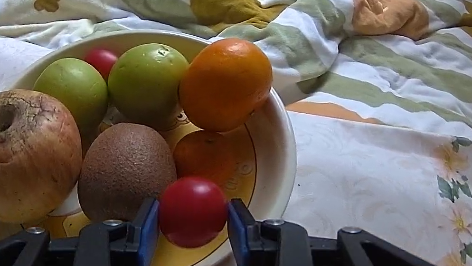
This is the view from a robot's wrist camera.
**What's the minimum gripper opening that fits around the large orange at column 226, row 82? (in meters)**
I'd say 0.056 meters.

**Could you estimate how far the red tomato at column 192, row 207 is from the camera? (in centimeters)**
I'd estimate 12.9 centimeters.

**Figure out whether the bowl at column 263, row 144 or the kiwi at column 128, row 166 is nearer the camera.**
Pretty sure it's the kiwi.

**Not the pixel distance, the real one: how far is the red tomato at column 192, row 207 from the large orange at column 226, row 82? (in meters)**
Around 0.082 meters.

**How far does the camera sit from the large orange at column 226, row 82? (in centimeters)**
Roughly 18.9 centimeters.

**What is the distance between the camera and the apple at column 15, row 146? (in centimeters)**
Around 14.2 centimeters.

